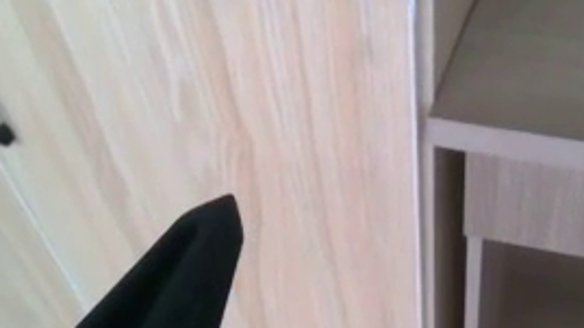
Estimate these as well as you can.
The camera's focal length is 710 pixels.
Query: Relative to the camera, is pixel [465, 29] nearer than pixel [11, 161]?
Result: Yes.
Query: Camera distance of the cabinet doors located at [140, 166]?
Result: About 66.6 centimeters.
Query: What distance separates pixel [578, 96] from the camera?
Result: About 51.7 centimeters.
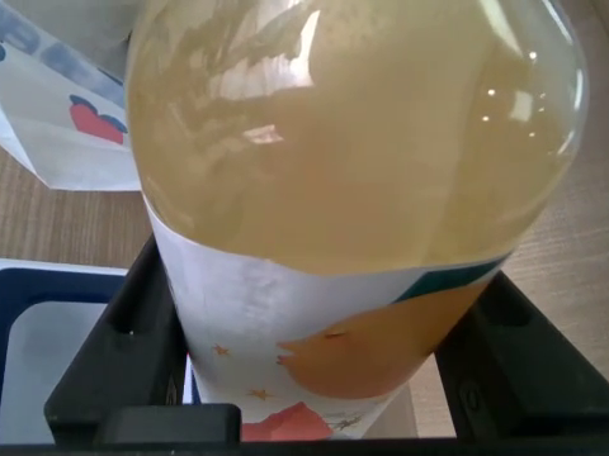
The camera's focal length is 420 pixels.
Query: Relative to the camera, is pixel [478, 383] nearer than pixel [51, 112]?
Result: Yes.
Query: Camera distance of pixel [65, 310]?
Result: About 18.0 centimeters.
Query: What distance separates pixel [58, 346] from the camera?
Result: About 17.3 centimeters.
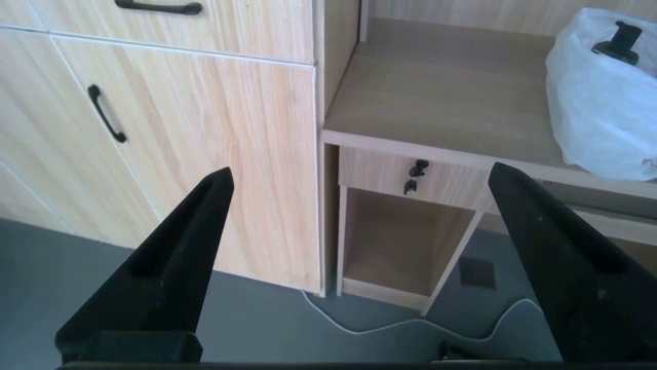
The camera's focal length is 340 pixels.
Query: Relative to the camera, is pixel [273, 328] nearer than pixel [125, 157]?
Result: No.
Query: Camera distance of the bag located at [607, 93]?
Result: About 42.4 centimeters.
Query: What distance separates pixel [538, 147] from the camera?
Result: About 50.8 centimeters.
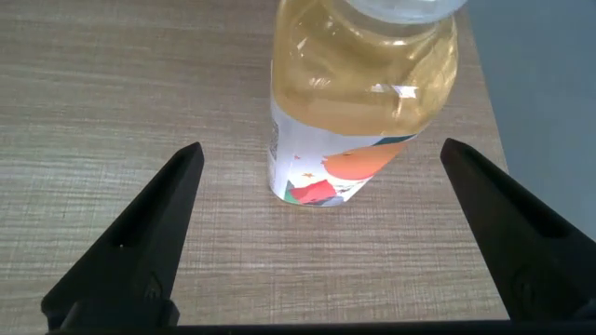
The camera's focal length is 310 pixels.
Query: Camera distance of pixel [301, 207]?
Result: About 22.1 centimeters.
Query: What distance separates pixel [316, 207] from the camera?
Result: About 22.2 centimeters.
